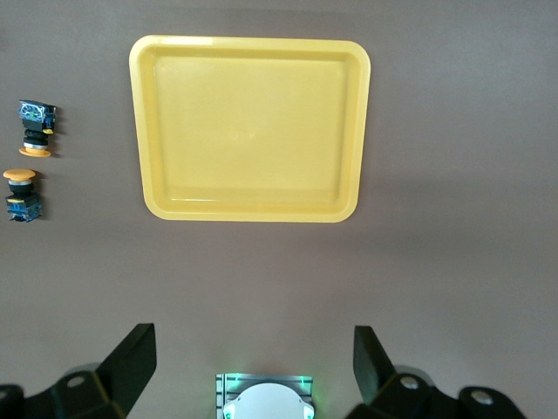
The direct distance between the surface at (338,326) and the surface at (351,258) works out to 5.7 inches.
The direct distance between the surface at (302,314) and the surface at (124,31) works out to 21.4 inches.
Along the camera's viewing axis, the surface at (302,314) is 24.9 inches out.
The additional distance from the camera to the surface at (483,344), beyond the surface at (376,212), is 3.8 inches.
